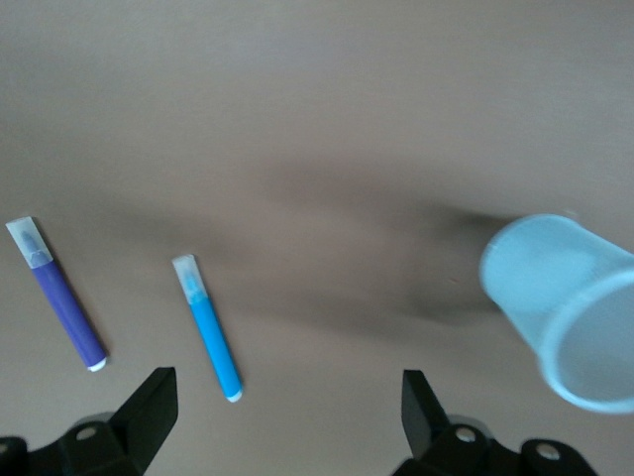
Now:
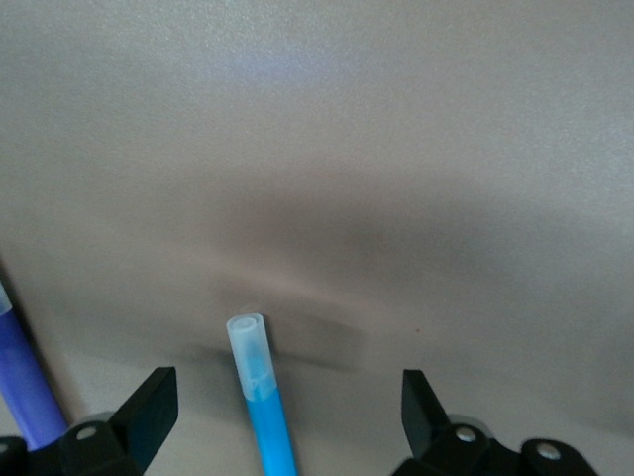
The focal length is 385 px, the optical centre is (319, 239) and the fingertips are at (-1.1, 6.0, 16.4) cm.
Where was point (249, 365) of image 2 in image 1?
[187, 283]
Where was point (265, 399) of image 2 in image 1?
[199, 301]
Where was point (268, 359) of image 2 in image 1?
[199, 280]
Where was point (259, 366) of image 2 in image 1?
[193, 283]
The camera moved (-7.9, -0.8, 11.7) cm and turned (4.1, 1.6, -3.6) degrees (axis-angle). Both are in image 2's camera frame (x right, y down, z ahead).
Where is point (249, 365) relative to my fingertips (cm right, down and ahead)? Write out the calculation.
Same point in image 1: (187, 283)
Lens distortion: small
With the camera's turn undone = (187, 283) rotated by (-4.1, -1.6, 3.6) degrees = (170, 303)
Shift in x = 170 - 249 = -79 px
Pixels from centre = 170 - 319 = -149 px
Depth = (focal length * move right - pixels from centre * move ahead) / shift = (385 * (-7.9) - (-149) * 11.7) / (-79) = (-3041.5 - (-1743.3)) / (-79) = -1298.2 / (-79) = 16.4 cm
Right of the camera = (x - centre x) * depth / focal length = (249 - 319) * 16.4 / 385 = -3.0 cm
Down from the camera = (y - centre y) * depth / focal length = (365 - 239) * 16.4 / 385 = 5.4 cm
Offset = (right, down, depth) - fingertips = (-3.0, 5.4, 16.4) - (-1.1, 6.0, 16.4) = (-1.9, -0.6, 0.0) cm
Between the fingers? yes
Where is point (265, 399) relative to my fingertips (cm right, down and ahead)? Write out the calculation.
Same point in image 1: (199, 301)
Lens distortion: small
With the camera's turn undone = (199, 301) rotated by (-4.1, -1.6, 3.6) degrees = (181, 322)
Shift in x = 181 - 265 = -84 px
Pixels from centre = 181 - 319 = -138 px
Depth = (focal length * move right - pixels from centre * move ahead) / shift = (385 * (-7.9) - (-138) * 11.7) / (-84) = (-3041.5 - (-1614.6)) / (-84) = -1426.9 / (-84) = 17.0 cm
Right of the camera = (x - centre x) * depth / focal length = (265 - 319) * 17.0 / 385 = -2.4 cm
Down from the camera = (y - centre y) * depth / focal length = (399 - 239) * 17.0 / 385 = 7.1 cm
Offset = (right, down, depth) - fingertips = (-2.4, 7.1, 17.0) - (-1.1, 6.0, 16.4) = (-1.3, 1.1, 0.6) cm
Between the fingers? maybe
